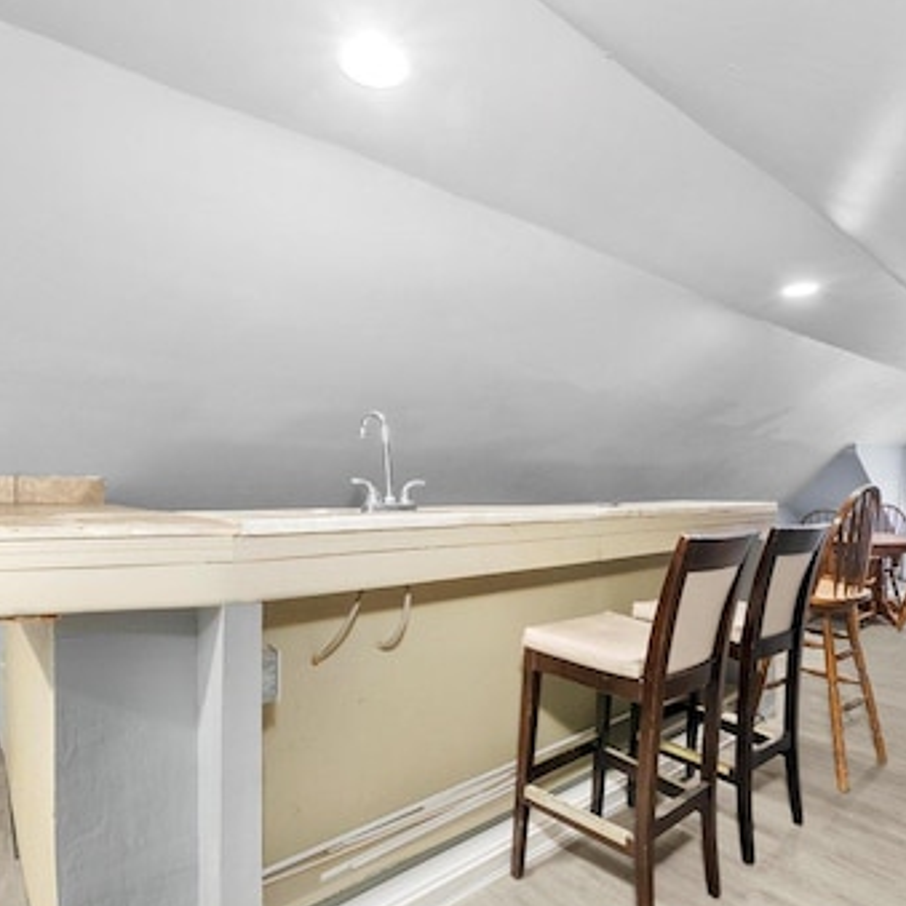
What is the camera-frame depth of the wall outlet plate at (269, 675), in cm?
146.5
